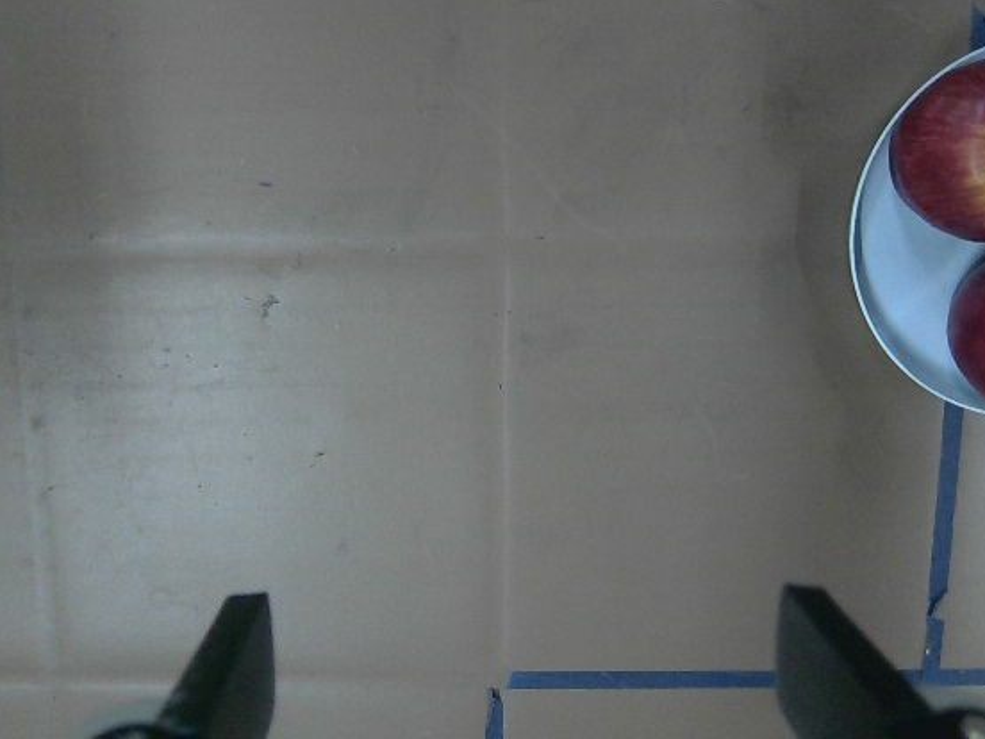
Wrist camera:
### Does the plate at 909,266 lie closer than 70cm to the tips of the claw?
Yes.

### what depth is the apple at 957,150 at
About 34.1cm.

### In the wrist camera image, does the gripper need to move up or down to point straight at the apple at 957,150?
Up.

### Can you confirm the apple at 957,150 lies to the right of the end effector?
Yes.

